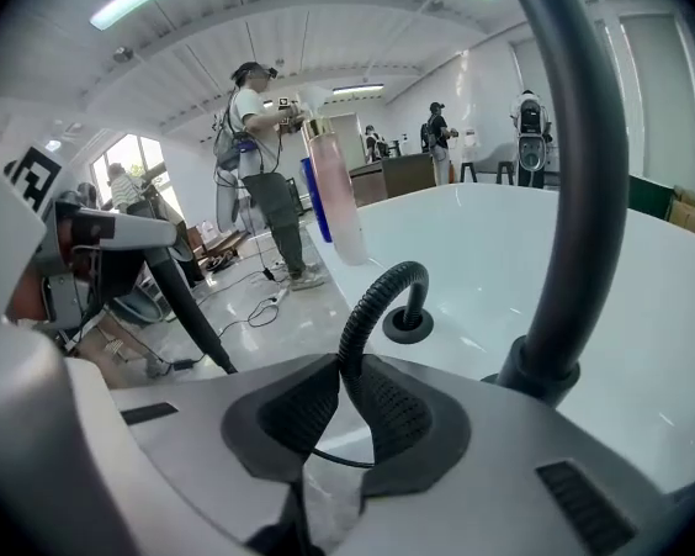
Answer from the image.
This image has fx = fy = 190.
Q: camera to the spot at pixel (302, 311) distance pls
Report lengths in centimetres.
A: around 118.8 centimetres
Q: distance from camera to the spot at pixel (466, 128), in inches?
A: around 100.8 inches
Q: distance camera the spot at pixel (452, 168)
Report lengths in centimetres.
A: around 337.0 centimetres
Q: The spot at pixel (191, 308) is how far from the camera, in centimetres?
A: around 17.4 centimetres
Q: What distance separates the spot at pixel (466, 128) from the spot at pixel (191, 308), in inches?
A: around 175.8 inches
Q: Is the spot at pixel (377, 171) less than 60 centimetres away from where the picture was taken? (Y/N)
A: N
